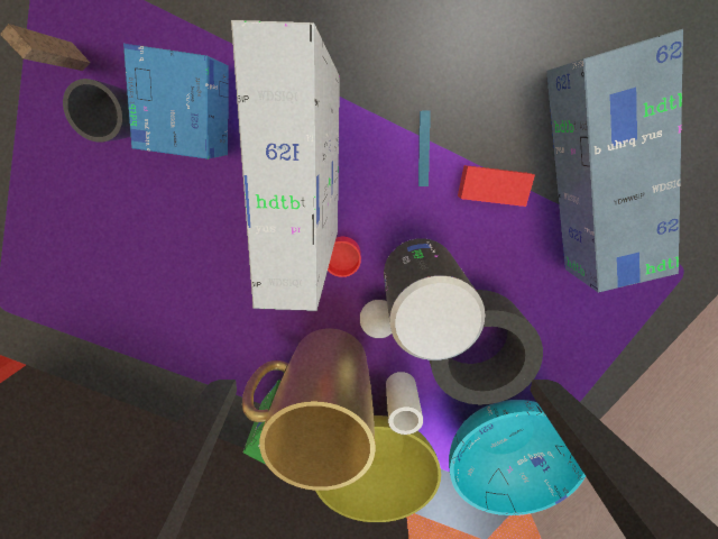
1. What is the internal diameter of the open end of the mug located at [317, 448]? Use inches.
3 in
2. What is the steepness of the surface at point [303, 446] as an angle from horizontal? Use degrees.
88°
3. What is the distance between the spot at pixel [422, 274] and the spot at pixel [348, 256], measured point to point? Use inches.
4 in
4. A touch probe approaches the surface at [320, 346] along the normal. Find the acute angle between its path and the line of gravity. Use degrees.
86°
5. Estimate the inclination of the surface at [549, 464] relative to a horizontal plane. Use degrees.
48°
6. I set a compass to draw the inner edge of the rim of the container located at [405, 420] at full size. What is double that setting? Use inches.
1 in
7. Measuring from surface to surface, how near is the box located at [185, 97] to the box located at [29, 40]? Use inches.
2 in
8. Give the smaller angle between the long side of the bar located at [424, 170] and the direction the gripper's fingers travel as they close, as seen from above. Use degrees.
87°
